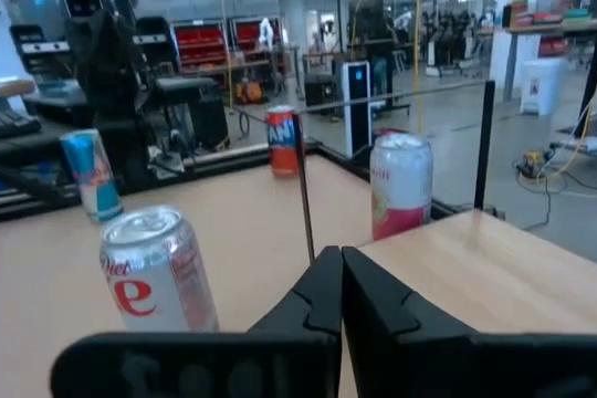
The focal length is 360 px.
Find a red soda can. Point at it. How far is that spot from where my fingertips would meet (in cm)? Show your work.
Where the fingertips would meet: pixel (343, 263), depth ~ 10.9 cm
Red soda can: pixel (279, 114), depth ~ 62.0 cm
Forward = object depth - fingertip depth = 62.0 - 10.9 = 51.1 cm
Right of the fingertips ~ -6.2 cm
Down from the fingertips ~ -17.0 cm
Straight-line distance = sqrt(forward**2 + right**2 + down**2) = sqrt(51.1**2 + (-6.2)**2 + (-17.0)**2) = 54.2 cm
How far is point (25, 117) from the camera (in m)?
1.016
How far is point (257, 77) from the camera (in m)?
4.864
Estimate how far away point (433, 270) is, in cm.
29.6
